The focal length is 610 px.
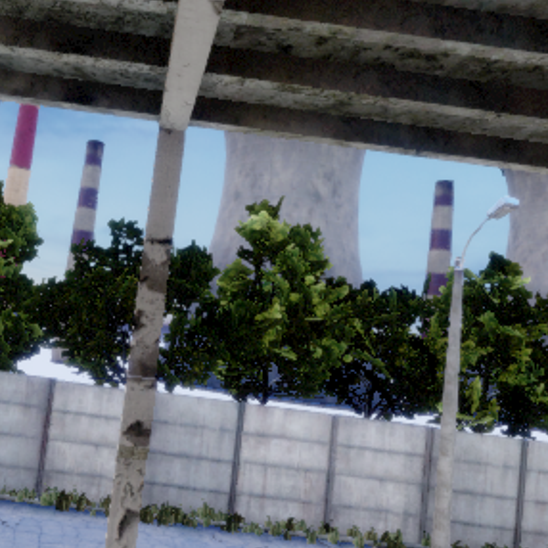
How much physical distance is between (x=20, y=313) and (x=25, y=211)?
4.42m

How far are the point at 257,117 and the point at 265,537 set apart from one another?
15.1m

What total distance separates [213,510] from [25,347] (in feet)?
29.6

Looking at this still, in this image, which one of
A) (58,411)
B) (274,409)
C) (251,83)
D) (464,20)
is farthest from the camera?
(274,409)

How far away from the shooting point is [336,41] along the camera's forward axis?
18.8 ft

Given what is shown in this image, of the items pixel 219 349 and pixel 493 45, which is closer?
pixel 493 45

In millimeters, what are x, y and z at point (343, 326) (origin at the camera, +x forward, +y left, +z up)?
(25705, -2499, -2104)

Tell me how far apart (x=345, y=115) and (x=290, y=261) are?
53.3ft

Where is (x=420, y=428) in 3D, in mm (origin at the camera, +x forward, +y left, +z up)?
(21193, -4405, -4947)

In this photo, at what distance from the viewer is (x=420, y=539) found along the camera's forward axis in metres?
20.7

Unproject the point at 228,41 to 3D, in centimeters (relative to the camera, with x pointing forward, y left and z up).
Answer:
(574, 46, 217)

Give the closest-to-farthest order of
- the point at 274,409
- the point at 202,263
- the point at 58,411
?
the point at 58,411 → the point at 274,409 → the point at 202,263

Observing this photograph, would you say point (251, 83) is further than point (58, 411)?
No

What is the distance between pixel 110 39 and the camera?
5.56 meters

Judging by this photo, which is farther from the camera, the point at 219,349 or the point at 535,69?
the point at 219,349

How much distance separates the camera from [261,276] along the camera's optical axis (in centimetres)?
2389

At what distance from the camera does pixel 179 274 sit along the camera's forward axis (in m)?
22.2

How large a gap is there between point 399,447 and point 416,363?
4930 mm

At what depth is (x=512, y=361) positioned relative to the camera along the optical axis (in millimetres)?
25034

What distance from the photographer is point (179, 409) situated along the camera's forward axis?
19.3m

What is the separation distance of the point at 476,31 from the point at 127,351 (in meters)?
19.6

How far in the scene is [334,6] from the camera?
5.03m

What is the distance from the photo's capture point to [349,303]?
26.7 meters
